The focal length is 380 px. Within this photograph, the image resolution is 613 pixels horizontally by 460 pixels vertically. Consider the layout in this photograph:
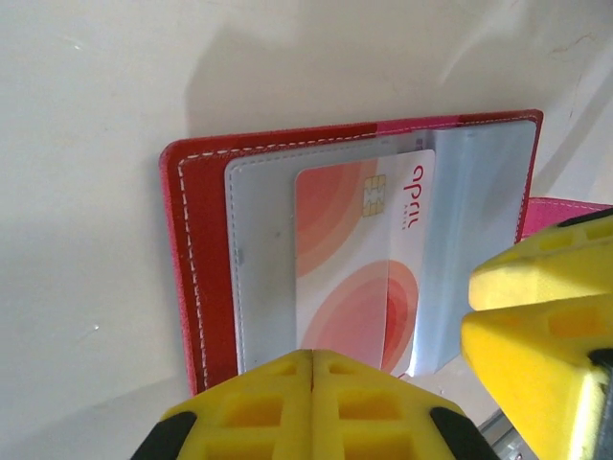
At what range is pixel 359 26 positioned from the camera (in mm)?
93

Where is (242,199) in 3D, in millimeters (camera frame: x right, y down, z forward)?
(-14, -6, 80)

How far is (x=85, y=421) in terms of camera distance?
81mm

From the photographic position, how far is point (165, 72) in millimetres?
70

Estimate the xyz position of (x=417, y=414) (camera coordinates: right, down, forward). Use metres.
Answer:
(0.018, 0.031, 0.062)

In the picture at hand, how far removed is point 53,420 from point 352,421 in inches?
2.44

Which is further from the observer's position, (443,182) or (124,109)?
(443,182)

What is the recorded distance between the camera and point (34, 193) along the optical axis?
0.063 metres

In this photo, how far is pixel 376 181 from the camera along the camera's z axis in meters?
0.103

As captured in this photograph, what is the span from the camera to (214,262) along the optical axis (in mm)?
80

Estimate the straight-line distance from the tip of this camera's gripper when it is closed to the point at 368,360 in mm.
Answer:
37

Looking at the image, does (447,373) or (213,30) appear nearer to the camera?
(213,30)

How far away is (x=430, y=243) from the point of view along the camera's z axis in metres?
0.126

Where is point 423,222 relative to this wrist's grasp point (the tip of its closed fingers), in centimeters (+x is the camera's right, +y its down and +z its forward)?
(3.6, -3.7, 2.7)

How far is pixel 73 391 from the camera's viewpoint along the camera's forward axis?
77mm

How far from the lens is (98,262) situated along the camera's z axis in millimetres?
73

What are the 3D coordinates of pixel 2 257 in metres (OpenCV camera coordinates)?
(-0.052, 0.005, 0.063)

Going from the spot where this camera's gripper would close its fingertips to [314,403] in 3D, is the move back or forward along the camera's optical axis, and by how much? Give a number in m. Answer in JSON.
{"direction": "back", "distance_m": 0.028}

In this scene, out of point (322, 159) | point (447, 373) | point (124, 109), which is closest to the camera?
point (124, 109)

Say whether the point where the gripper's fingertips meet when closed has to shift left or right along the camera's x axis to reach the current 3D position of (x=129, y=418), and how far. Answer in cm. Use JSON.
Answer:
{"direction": "left", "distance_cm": 4.3}

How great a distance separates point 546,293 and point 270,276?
85 millimetres

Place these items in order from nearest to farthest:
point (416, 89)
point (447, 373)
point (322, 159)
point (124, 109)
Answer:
point (124, 109), point (322, 159), point (416, 89), point (447, 373)

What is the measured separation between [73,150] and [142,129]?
12 mm

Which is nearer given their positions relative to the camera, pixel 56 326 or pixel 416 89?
pixel 56 326

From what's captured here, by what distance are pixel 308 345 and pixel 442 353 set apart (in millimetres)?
67

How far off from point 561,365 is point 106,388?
0.094 metres
